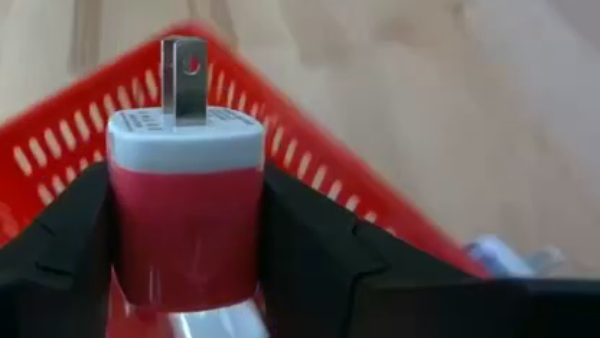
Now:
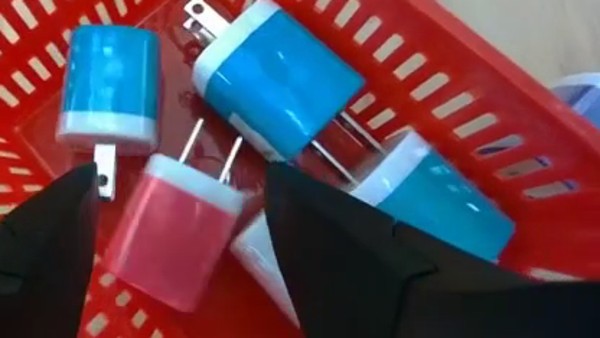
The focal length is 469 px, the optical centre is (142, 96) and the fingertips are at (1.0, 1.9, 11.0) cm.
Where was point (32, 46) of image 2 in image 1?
[67, 162]
